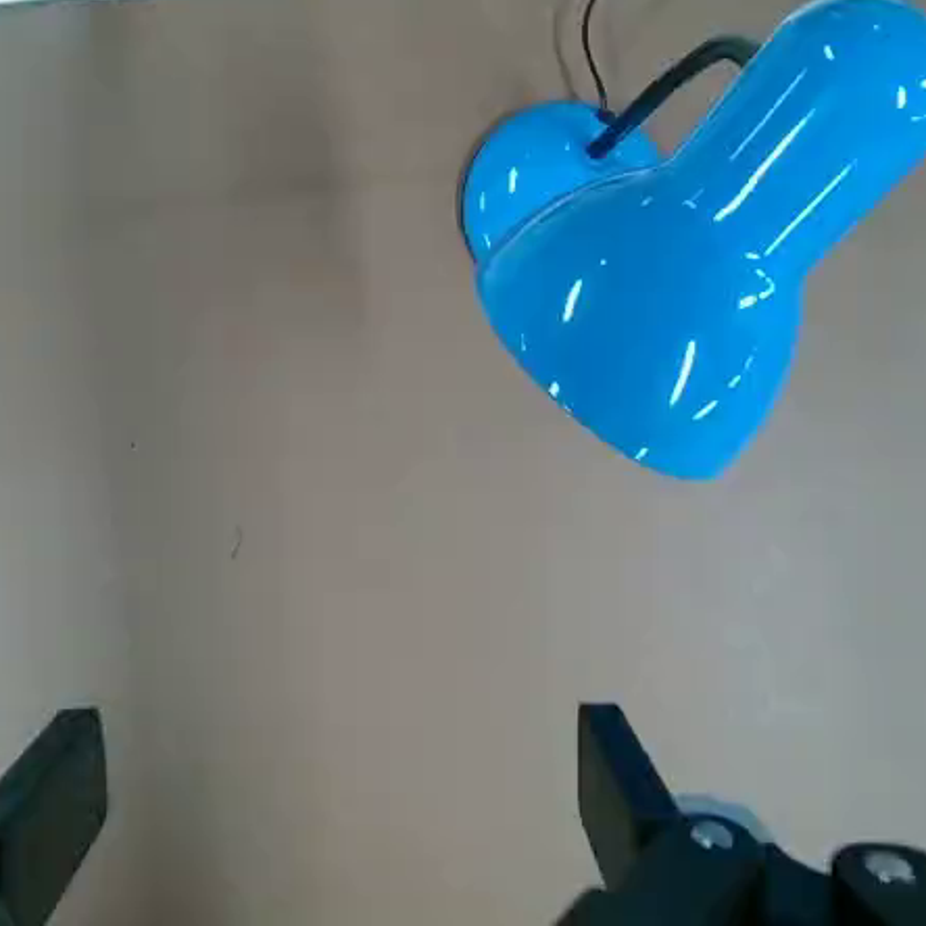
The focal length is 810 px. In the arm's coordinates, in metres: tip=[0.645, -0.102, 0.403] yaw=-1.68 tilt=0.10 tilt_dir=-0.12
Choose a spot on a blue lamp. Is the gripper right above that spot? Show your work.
Blue lamp: pixel (643, 278)
Where the gripper would land: (382, 501)
Offset right in the picture: about 0.079 m
Offset up in the picture: about 0.095 m
Picture right, in the arm's axes = (cos(yaw), sin(yaw)) = (cos(-1.68), sin(-1.68)) = (-0.109, -0.994)
Picture up, in the arm's axes = (-sin(yaw), cos(yaw)) = (0.994, -0.109)
Move = offset right * picture right + offset up * picture up = 0.079 * (-0.109, -0.994) + 0.095 * (0.994, -0.109) = (0.086, -0.089) m
New position = tip + move = (0.645, -0.102) + (0.086, -0.089) = (0.731, -0.191) m
Length of the move = sqrt(0.086^2 + (-0.089)^2) = 0.124 m
Lined up (within 0.02 m)? 0.124 >= 0.02, so no
